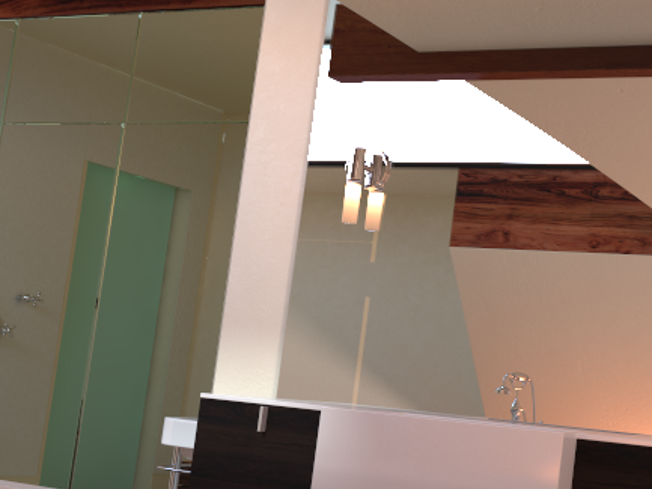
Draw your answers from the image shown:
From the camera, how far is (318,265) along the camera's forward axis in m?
3.76

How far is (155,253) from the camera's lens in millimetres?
5442

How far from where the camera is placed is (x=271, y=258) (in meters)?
3.87

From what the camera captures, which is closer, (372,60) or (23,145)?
(372,60)

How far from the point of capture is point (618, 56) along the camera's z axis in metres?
3.40

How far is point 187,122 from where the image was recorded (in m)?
5.48

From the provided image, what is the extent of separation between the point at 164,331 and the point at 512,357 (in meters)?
2.24

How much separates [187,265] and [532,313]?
2228mm

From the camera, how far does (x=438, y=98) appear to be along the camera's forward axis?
12.0 ft

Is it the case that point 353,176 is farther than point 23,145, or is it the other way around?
point 23,145

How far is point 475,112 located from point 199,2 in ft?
7.36

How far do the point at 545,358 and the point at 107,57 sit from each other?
3.02 meters

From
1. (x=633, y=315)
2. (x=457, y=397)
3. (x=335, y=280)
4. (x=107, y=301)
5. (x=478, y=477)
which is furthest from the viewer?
(x=107, y=301)

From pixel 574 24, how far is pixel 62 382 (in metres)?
2.95

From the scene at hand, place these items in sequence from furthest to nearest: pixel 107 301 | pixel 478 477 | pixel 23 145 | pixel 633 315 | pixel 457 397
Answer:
1. pixel 23 145
2. pixel 107 301
3. pixel 457 397
4. pixel 633 315
5. pixel 478 477

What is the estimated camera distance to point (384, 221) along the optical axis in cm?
368

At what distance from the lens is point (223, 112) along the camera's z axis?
539 cm

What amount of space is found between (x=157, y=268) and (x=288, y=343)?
69.0 inches

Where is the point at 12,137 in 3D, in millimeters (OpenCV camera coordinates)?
(-1348, -461, 5969)

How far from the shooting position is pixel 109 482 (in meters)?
5.38

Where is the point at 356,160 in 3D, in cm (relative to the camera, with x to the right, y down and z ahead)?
(8, -23, 366)

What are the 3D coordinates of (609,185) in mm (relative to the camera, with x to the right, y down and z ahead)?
(719, -150, 3346)

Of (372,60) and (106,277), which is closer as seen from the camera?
(372,60)
